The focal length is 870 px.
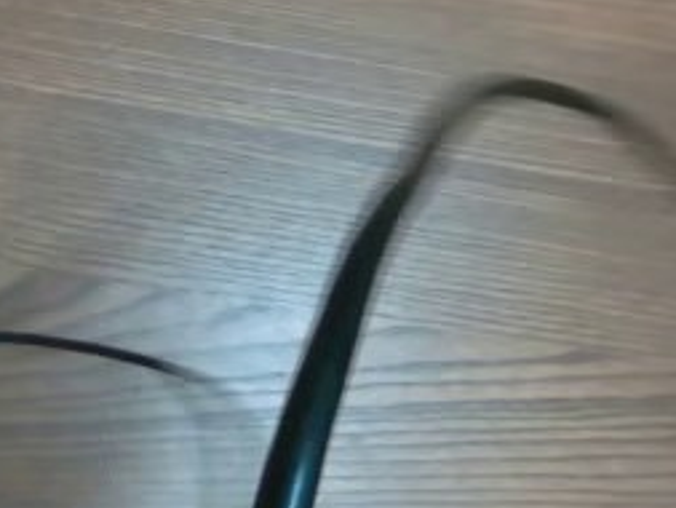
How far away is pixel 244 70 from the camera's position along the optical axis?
45.6cm

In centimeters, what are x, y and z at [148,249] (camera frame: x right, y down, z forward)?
(-9.6, -0.2, 43.0)

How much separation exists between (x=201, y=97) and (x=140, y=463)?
18.8 centimetres

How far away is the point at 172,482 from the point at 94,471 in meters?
0.038

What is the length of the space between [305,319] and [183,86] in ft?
0.444

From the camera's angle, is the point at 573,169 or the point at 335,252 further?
the point at 573,169

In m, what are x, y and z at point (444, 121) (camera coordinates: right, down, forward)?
(0.057, -0.072, 0.481)

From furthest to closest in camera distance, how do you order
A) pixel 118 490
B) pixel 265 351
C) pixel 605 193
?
1. pixel 605 193
2. pixel 265 351
3. pixel 118 490

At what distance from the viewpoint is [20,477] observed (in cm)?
40.0

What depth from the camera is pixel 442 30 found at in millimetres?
488

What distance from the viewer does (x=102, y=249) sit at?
425 mm

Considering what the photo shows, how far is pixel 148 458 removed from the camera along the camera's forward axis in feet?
1.365

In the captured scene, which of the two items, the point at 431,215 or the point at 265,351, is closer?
the point at 265,351

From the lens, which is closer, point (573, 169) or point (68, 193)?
point (68, 193)

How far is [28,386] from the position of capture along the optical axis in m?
0.406

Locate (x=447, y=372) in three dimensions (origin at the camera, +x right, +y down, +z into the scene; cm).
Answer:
(5.7, 6.3, 46.2)

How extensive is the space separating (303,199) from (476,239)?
0.098 m

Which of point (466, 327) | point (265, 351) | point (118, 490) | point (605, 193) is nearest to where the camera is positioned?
point (118, 490)

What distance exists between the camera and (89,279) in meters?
0.421

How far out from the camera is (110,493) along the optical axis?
0.409 meters

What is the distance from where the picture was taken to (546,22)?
50.6 cm

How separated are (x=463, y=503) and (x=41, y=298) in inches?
9.44

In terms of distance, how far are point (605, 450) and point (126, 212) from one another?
285 millimetres
